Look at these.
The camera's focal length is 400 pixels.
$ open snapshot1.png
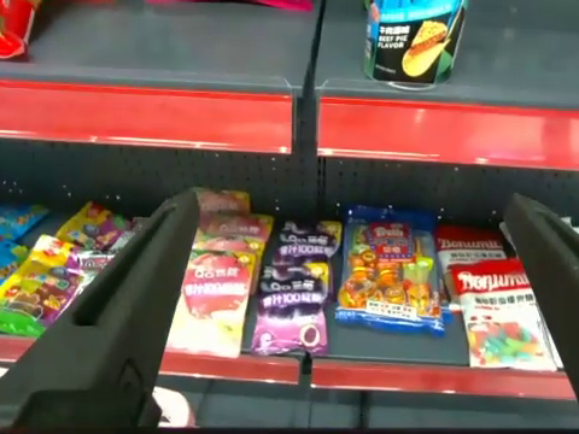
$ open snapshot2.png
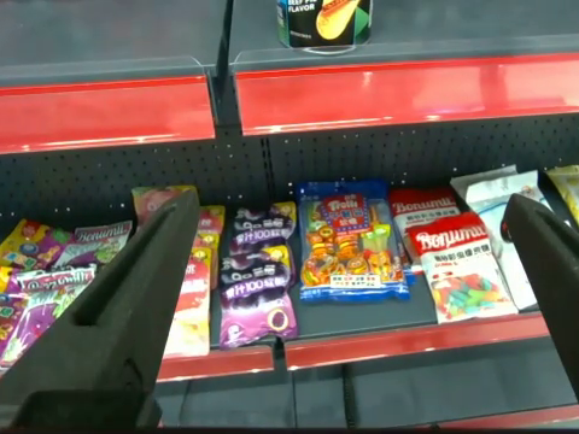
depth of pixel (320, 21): 24.9 centimetres
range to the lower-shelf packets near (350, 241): 63.7 centimetres
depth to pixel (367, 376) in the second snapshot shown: 77.0 centimetres
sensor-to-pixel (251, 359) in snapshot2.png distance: 58.0 centimetres
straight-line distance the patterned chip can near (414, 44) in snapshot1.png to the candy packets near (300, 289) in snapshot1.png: 45.4 centimetres
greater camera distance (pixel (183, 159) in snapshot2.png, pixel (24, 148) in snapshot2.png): pixel (183, 159) in snapshot2.png
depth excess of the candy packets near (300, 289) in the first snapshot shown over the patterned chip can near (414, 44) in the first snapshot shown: 38.7 centimetres
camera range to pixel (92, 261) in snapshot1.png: 72.2 centimetres
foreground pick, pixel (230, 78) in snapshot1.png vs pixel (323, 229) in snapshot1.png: pixel (230, 78) in snapshot1.png
